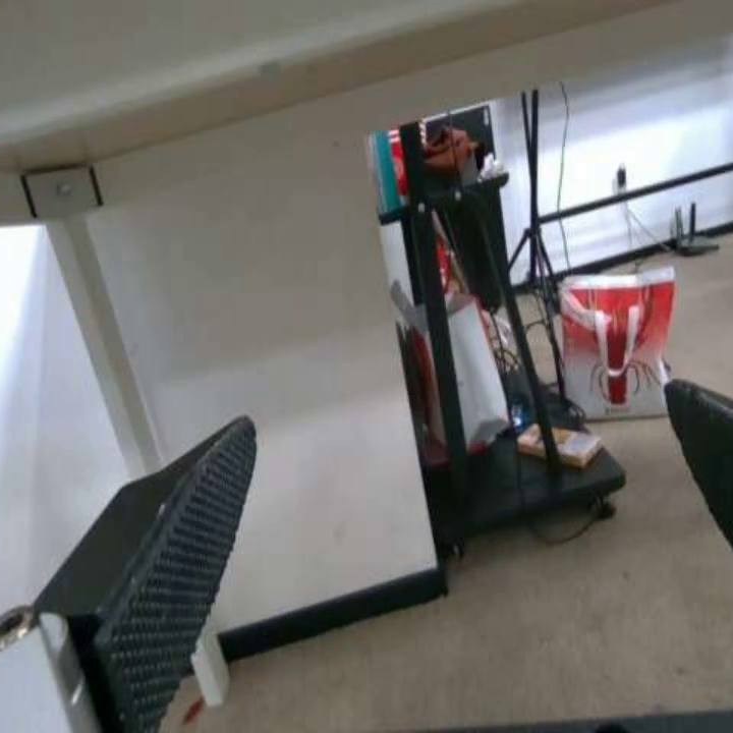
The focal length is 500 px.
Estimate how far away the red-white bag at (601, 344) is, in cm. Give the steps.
True size ≈ 26.9 cm
Edge pixels: (563, 346), (666, 342)
Size in pixels = √((666 − 563)² + (346 − 342)²) = 103 px
Distance = focal length × true size / size in pixels = 500 × 26.9 / 103 = 130.6 cm
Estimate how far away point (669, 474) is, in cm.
115.5
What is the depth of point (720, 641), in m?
0.764
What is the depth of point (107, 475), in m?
0.883
